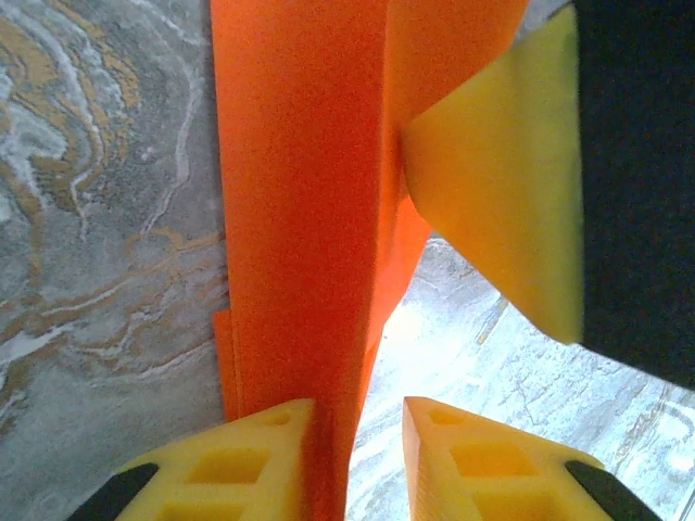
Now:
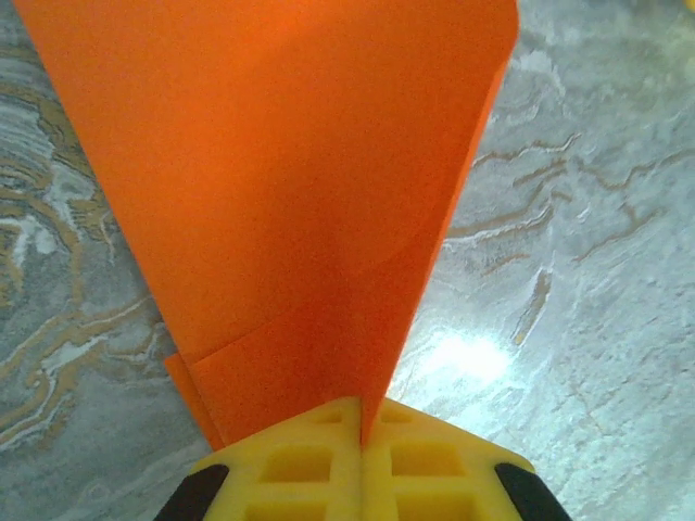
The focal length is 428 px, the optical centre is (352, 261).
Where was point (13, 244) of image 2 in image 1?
out of view
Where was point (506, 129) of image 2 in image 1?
hidden
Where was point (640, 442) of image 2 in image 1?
[558, 429]
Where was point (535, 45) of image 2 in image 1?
hidden
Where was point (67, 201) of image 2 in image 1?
[29, 157]
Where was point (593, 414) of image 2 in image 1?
[529, 406]
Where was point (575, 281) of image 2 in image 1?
hidden
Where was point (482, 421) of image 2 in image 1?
hidden
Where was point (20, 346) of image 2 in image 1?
out of view
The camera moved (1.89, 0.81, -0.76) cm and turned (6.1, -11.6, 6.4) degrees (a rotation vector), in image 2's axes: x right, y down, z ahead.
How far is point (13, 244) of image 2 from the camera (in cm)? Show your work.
In image 1: out of view, so can't triangulate
Depth by eye ≈ 7.8 cm
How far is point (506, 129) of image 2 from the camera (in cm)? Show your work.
In image 1: hidden, so can't triangulate
Depth by eye ≈ 12.3 cm
